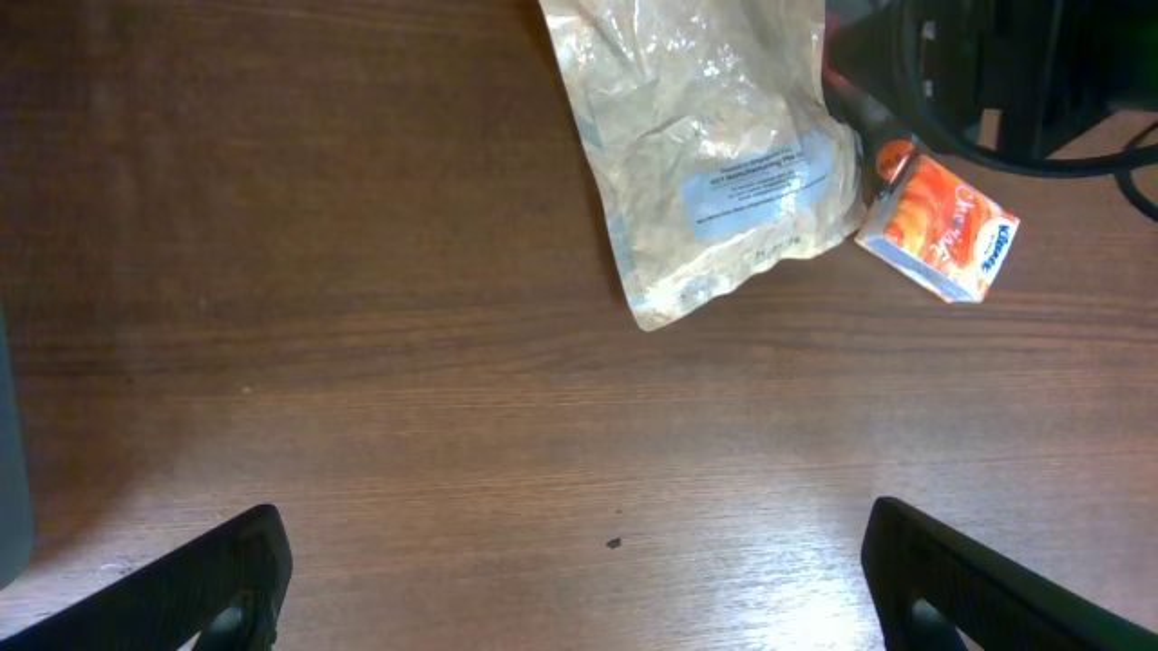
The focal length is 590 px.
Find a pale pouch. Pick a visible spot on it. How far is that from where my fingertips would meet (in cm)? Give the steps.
Where the fingertips would meet: pixel (575, 534), depth ≈ 9.5 cm
Pale pouch: pixel (721, 154), depth ≈ 28.6 cm
Ahead = object depth - fingertip depth = 28.6 - 9.5 = 19.1 cm
Right of the fingertips ≈ 6.9 cm
Down from the fingertips ≈ -11.8 cm
Distance = √(ahead² + right² + down²) = √(19.1² + 6.9² + (-11.8)²) = 23.5 cm
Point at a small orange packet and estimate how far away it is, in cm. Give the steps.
Position in the image: (938, 232)
Opposite edges: (883, 193), (1000, 270)
Size in the image = √((1000 - 883)² + (270 - 193)²) = 140 px
Actual size ≈ 7.9 cm
Distance from the camera = focal length · actual size / size in the image = 590 · 7.9 / 140 = 33.3 cm
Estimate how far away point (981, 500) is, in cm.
36.2
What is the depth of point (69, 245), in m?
0.268
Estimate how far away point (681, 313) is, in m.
0.304
